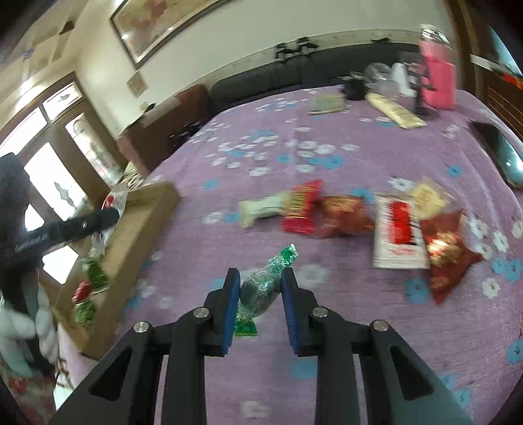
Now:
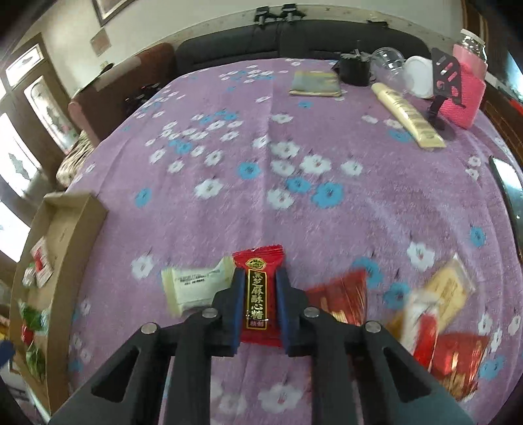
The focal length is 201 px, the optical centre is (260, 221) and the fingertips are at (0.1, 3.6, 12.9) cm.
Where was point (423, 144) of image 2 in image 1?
[404, 125]
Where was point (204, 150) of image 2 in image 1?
[253, 153]
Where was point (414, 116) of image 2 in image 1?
[398, 109]
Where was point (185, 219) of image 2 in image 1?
[244, 188]
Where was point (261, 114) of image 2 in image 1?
[289, 129]
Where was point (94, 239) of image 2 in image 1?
[169, 215]
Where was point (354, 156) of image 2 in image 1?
[351, 141]
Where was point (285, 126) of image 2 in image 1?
[306, 132]
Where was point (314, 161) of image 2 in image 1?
[324, 147]
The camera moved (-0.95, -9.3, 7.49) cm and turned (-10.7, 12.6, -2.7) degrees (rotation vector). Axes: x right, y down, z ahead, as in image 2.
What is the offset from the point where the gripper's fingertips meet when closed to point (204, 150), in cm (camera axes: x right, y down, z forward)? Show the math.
Match in image 1: (253, 153)
Lens distortion: small
With the camera's turn undone = (253, 153) rotated by (10.7, -12.6, 2.7) degrees = (209, 103)
Disparity in y = 103 − 150 = -47 px
Pixels from centre = 103 − 221 = -118 px
Depth = (focal length × move down − pixels from centre × move ahead) / disparity = (201 × (-9.3) − (-118) × 7.49) / (-47) = (-1869.3 − (-883.82)) / (-47) = -985.48 / (-47) = 21.0 cm
Right of the camera ≈ -6.3 cm
Down from the camera ≈ -7.9 cm
From the fingertips = (right, down, depth) − fingertips = (-6.3, -7.9, 21.0) − (0.1, 3.6, 12.9) = (-6.4, -11.5, 8.1) cm
Would the fingertips close on that exact spot? no
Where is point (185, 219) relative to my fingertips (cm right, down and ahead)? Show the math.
Match in image 1: (244, 188)
Lens distortion: small
With the camera's turn undone = (244, 188) rotated by (10.7, -12.6, 2.7) degrees = (198, 143)
Disparity in y = 143 − 219 = -76 px
Pixels from centre = 143 − 221 = -78 px
Depth = (focal length × move down − pixels from centre × move ahead) / disparity = (201 × (-9.3) − (-78) × 7.49) / (-76) = (-1869.3 − (-584.22)) / (-76) = -1285.08 / (-76) = 16.9 cm
Right of the camera ≈ -6.6 cm
Down from the camera ≈ -0.2 cm
From the fingertips = (right, down, depth) − fingertips = (-6.6, -0.2, 16.9) − (0.1, 3.6, 12.9) = (-6.7, -3.8, 4.0) cm
Would the fingertips close on that exact spot? no
